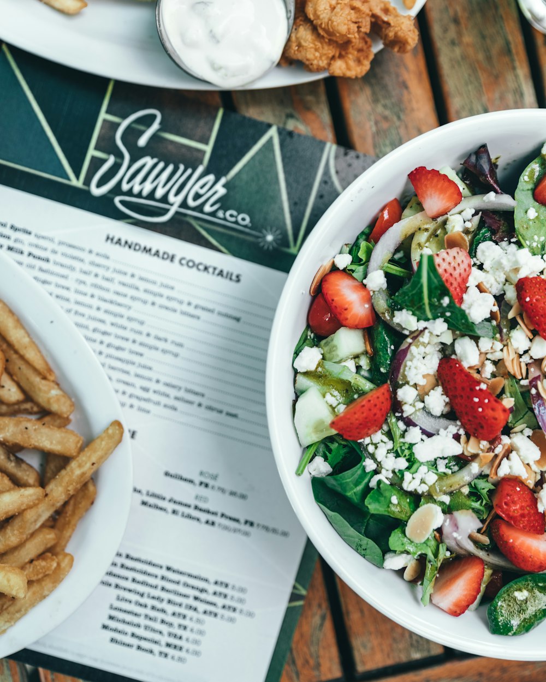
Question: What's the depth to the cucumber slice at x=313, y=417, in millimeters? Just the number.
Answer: 407

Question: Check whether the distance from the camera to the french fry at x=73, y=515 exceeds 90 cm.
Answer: no

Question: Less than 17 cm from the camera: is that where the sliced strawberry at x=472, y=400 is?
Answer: no

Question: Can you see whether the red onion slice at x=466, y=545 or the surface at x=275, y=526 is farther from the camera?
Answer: surface at x=275, y=526

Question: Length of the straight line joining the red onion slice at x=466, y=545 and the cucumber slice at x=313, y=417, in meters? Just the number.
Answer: 0.091

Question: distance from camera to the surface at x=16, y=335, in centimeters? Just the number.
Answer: 43.7

